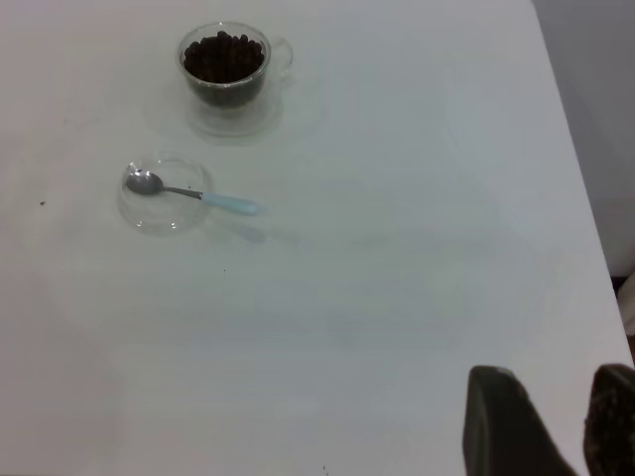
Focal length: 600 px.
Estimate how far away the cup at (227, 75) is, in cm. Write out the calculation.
Physical size ≈ 11.0 cm
Endpoints: (210, 133), (244, 24)
Size in pixels = √((244 − 210)² + (133 − 24)²) = 114 px
Distance = focal length × physical size ÷ size in pixels = 600 × 11.0 ÷ 114 = 57.9 cm
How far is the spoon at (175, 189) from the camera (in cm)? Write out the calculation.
Physical size ≈ 12.7 cm
Endpoints: (127, 179), (259, 208)
Size in pixels = √((259 − 127)² + (208 − 179)²) = 135 px
Distance = focal length × physical size ÷ size in pixels = 600 × 12.7 ÷ 135 = 56.4 cm
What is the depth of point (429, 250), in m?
0.540
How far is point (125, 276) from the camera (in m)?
0.521
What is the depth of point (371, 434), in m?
0.456
